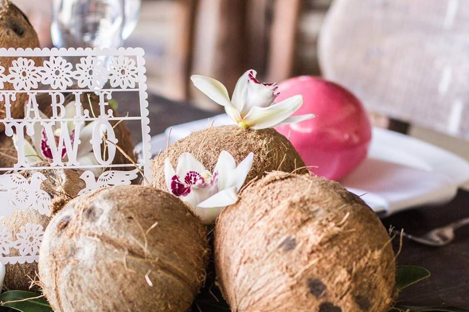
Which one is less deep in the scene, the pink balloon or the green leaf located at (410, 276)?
The green leaf is the nearer one.

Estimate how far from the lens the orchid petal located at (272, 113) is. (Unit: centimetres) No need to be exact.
I'd estimate 61 centimeters.

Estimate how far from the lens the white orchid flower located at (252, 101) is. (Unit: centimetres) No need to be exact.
I'd estimate 62 centimeters.

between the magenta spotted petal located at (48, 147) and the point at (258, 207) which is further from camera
The magenta spotted petal located at (48, 147) is deeper.

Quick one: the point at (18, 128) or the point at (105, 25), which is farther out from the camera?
The farther one is the point at (105, 25).

